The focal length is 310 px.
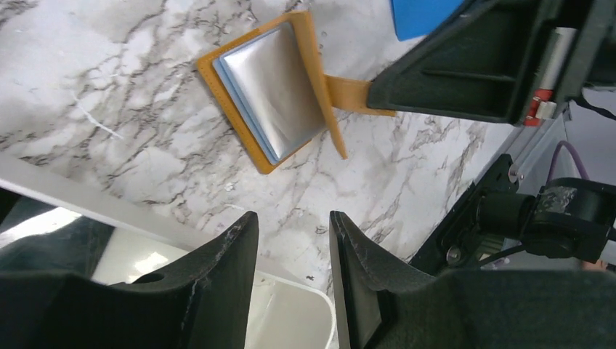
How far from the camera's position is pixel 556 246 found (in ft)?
1.111

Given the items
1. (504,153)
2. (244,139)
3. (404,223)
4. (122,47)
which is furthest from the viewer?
(504,153)

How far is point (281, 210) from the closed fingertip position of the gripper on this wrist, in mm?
135

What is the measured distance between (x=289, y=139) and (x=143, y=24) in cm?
13.2

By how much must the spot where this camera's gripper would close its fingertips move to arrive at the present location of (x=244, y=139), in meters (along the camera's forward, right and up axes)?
(0.105, -0.046, 0.050)

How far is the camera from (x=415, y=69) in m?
0.181

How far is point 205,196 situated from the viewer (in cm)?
24.5

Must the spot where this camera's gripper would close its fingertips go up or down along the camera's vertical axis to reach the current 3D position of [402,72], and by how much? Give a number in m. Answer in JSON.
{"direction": "up", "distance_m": 0.080}

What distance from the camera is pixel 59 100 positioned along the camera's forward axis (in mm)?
192

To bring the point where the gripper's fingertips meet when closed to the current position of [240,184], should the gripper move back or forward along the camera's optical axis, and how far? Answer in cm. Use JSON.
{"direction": "forward", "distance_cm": 11.1}

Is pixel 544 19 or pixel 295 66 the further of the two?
pixel 295 66

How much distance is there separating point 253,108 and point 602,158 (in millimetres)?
678

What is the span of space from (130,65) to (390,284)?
0.733 ft

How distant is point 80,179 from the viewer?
0.201 metres

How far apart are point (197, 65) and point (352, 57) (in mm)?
154

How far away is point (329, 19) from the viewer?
0.293m

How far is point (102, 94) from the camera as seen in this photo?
20.4 centimetres

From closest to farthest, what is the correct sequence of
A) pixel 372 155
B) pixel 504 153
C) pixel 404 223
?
pixel 372 155 → pixel 404 223 → pixel 504 153

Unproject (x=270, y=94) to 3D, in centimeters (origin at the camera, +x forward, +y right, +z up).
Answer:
(25.1, -3.2, 6.7)

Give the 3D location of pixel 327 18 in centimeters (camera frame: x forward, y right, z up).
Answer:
(29.2, 1.6, 14.9)

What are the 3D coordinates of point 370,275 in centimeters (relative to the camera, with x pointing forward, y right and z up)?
(7.2, 1.4, -2.3)

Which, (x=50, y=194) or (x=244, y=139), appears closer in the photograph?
(x=50, y=194)

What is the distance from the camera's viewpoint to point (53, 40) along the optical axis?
0.189 meters

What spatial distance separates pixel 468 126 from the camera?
0.428m

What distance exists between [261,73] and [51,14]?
0.131 meters

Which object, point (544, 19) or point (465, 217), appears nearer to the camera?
point (544, 19)

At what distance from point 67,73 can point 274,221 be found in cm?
18.1
